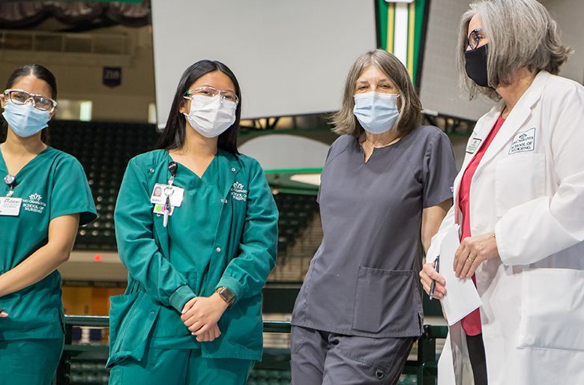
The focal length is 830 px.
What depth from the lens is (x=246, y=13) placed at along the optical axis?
30.2 feet

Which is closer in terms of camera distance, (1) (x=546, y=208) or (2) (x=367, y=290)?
(1) (x=546, y=208)

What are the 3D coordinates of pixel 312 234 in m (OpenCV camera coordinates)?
(0.46, 0.92, 18.12)

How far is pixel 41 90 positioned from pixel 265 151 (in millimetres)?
6303

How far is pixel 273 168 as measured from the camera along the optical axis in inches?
373

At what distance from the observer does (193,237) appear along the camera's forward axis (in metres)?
2.82

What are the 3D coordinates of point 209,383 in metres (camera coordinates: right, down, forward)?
(-0.27, 0.63, 2.73)

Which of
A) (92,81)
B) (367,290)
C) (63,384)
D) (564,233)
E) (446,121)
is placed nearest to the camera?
(564,233)

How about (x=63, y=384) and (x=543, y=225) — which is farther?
(x=63, y=384)

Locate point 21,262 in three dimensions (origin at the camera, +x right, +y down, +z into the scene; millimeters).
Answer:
(-991, 257, 3034)

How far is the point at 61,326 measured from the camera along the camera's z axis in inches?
122

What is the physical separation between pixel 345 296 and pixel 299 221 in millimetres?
15830

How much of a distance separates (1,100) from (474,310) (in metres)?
2.00

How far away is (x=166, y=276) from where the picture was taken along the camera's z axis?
8.81 ft

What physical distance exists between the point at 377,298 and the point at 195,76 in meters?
1.06

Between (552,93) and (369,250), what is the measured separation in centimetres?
73

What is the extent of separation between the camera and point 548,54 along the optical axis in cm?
244

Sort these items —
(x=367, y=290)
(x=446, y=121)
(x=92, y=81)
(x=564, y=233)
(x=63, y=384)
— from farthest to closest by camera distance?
(x=92, y=81) → (x=446, y=121) → (x=63, y=384) → (x=367, y=290) → (x=564, y=233)

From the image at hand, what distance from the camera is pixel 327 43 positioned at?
348 inches

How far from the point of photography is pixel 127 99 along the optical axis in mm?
21211

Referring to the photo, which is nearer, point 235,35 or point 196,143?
point 196,143

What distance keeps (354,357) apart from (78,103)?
19701 millimetres

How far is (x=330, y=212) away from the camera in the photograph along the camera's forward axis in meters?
2.78
